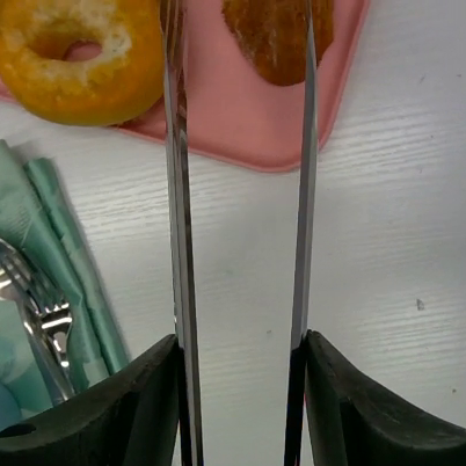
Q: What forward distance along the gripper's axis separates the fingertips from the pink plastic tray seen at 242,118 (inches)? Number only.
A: 6.2
